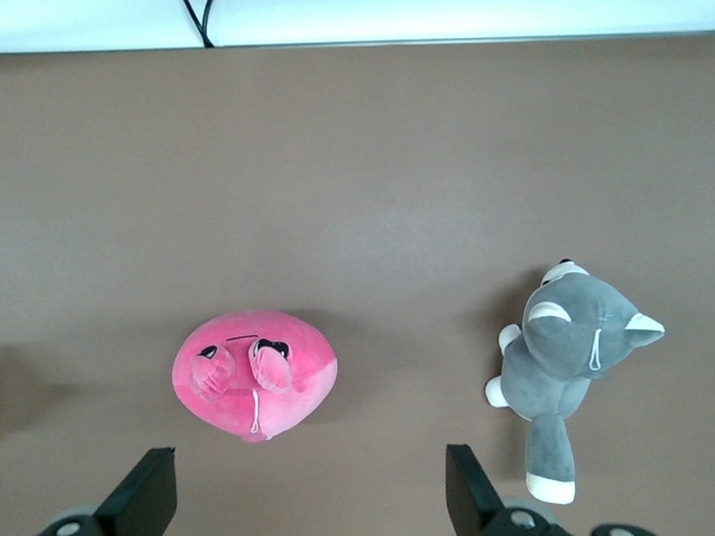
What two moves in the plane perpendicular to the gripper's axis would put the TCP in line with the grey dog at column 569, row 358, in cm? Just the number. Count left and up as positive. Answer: -25.5, -5.2
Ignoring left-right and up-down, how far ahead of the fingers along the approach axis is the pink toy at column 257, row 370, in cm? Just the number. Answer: 27.6
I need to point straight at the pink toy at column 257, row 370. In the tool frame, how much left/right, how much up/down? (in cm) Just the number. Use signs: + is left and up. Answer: +6.8, -5.3
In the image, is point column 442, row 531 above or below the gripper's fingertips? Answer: below
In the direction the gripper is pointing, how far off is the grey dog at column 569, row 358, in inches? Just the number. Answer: 12.3
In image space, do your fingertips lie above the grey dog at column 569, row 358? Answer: no
